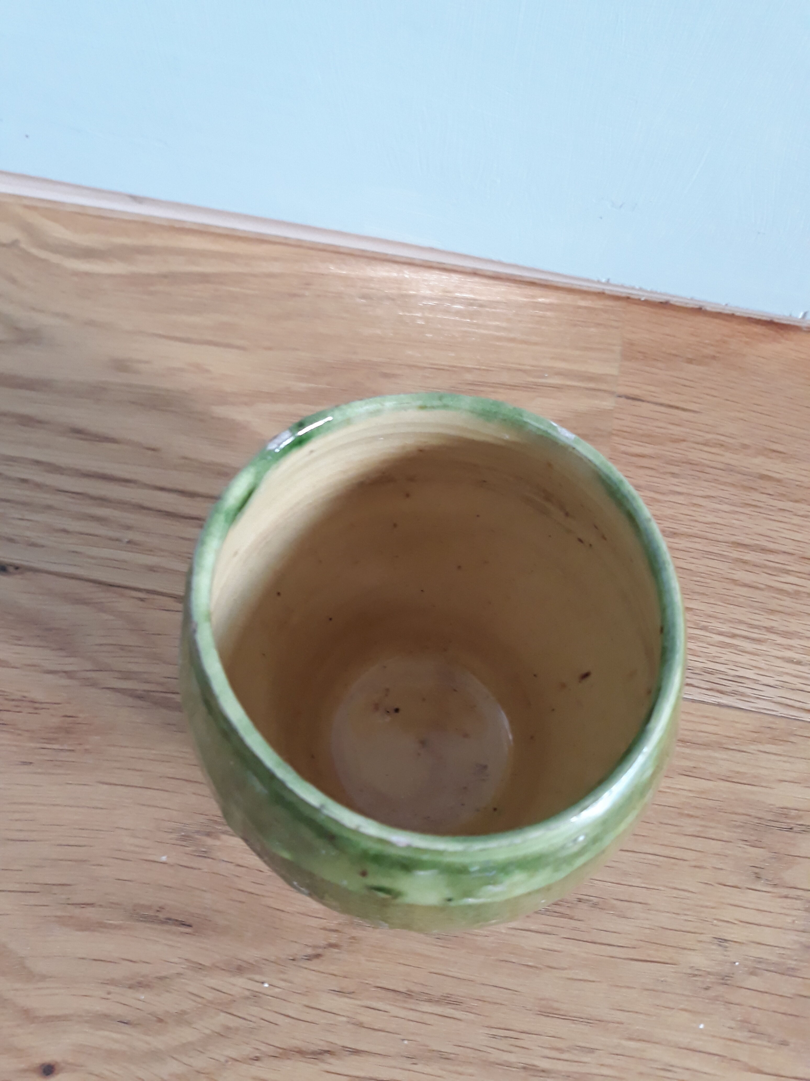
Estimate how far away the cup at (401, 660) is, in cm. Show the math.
Edges: (432, 393), (432, 930)
True size ≈ 14.4 cm
Apparent size = 930 − 393 = 537 px
Focal length ≈ 840 px
Depth = focal length × true size / apparent size = 840 × 14.4 / 537 = 22.5 cm
